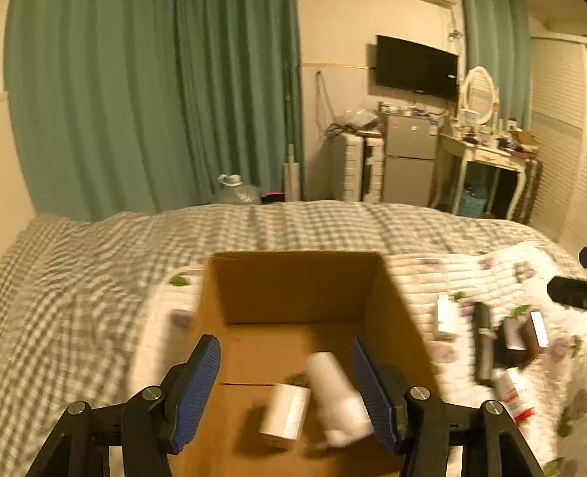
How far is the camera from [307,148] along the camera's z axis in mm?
2063

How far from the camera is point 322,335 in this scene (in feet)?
1.014

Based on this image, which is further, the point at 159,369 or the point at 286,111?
the point at 286,111

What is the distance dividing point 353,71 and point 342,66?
0.083 meters

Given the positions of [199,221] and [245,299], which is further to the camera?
[199,221]

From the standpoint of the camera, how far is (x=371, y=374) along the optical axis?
85 millimetres

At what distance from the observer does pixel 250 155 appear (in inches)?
83.11

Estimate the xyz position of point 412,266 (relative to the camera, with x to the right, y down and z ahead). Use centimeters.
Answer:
(17.5, 3.7, 37.2)

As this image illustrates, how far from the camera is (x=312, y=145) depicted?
2.045 meters

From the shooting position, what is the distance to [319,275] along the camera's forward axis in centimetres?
28.6

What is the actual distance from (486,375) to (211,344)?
1.115 feet

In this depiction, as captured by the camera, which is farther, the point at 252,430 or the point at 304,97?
the point at 304,97

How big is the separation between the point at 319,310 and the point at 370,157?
156.8 cm

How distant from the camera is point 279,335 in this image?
12.10 inches

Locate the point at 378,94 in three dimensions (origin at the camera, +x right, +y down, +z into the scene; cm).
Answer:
(64.7, -111.9, 180.6)

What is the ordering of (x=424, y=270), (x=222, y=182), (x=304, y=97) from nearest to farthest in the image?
1. (x=424, y=270)
2. (x=222, y=182)
3. (x=304, y=97)

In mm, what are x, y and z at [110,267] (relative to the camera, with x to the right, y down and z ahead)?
(-308, 41, 382)

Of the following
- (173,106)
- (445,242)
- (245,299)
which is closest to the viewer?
(245,299)

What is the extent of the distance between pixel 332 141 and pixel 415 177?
0.654 metres

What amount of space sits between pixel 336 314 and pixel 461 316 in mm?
209

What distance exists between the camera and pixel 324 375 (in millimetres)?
229

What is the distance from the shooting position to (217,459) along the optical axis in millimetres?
179

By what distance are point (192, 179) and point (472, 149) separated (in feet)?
7.075
